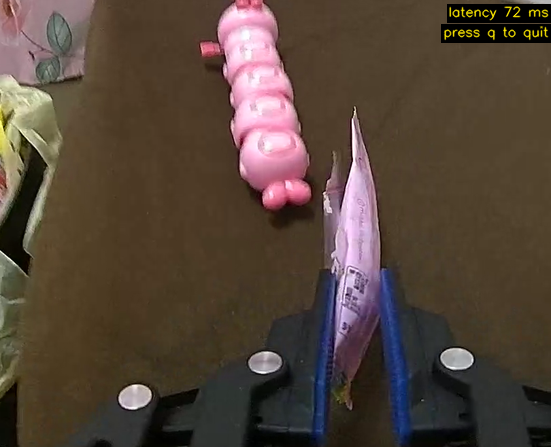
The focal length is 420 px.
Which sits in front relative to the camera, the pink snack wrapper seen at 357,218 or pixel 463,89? pink snack wrapper seen at 357,218
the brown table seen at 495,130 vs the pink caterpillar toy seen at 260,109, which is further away brown table
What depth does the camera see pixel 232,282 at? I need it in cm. 16.9
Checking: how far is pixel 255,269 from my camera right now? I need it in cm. 17.4
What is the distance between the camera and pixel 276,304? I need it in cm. 16.5
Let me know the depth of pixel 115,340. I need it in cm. 15.2
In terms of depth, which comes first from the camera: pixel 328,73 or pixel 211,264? pixel 211,264
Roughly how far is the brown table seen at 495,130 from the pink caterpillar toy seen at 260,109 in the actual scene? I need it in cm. 15.7
